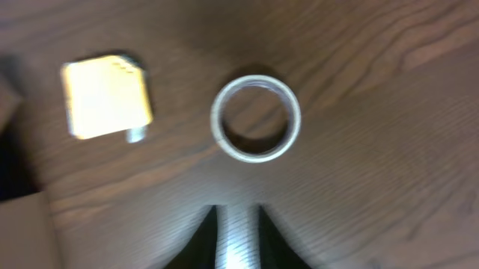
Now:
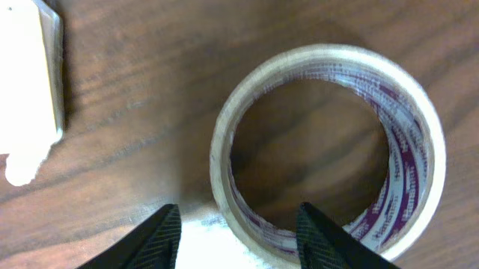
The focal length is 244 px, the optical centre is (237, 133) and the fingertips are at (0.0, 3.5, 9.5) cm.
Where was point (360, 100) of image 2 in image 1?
[272, 94]
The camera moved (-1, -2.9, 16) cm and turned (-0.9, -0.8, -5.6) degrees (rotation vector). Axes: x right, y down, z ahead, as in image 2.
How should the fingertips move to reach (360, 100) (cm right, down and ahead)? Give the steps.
In image 1: (272, 94)
Lens distortion: small
Corrected for the turn = (272, 94) rotated by (0.9, 0.8, 5.6) degrees = (279, 94)
Disparity in x = 279 - 360 = -81 px
Pixels from centre = 279 - 237 = 42 px
Depth = (focal length × move right - pixels from centre × move ahead) / disparity = (244 × (-1) - 42 × 16) / (-81) = (-244 - 672) / (-81) = -916 / (-81) = 11.3 cm
Right of the camera = (x - centre x) × depth / focal length = (360 - 237) × 11.3 / 244 = 5.7 cm
Down from the camera = (y - centre y) × depth / focal length = (100 - 133) × 11.3 / 244 = -1.5 cm
Offset = (right, down, depth) - fingertips = (5.7, -1.5, 11.3) - (0.0, 3.5, 9.5) = (5.7, -5.0, 1.8) cm
Is that point where the fingertips would close? no
